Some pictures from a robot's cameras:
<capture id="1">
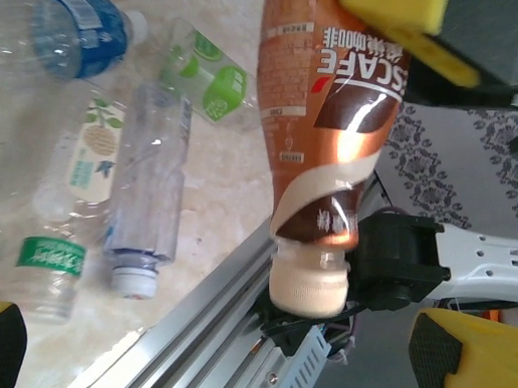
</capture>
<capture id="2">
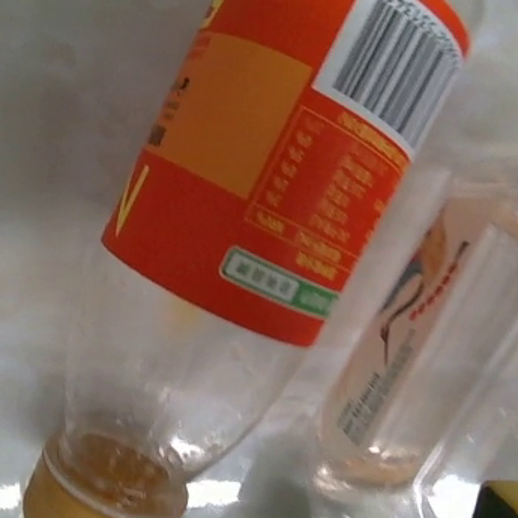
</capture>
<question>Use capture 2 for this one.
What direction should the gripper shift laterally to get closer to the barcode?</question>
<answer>right</answer>
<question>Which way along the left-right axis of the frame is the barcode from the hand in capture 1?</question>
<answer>left</answer>
